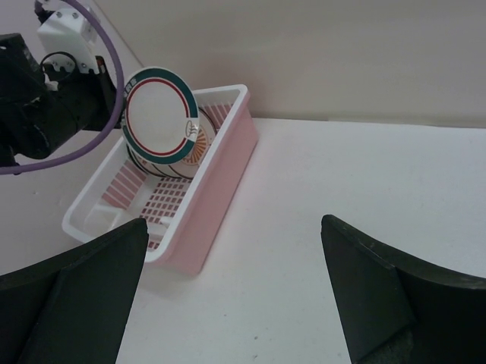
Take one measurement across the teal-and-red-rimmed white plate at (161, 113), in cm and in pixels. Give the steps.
Actual size ~ 17.8 cm
Opposite edges: (160, 67), (160, 164)
Size in the image = 164 - 67 = 97 px
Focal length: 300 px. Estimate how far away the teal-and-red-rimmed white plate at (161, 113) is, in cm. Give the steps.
Distance = focal length * actual size / size in the image = 300 * 17.8 / 97 = 55.1 cm
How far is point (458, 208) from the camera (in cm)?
47.5
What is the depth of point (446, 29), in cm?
44.6
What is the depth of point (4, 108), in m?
0.29
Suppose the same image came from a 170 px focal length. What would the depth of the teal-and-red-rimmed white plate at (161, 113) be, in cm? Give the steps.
Distance = focal length * actual size / size in the image = 170 * 17.8 / 97 = 31.2 cm
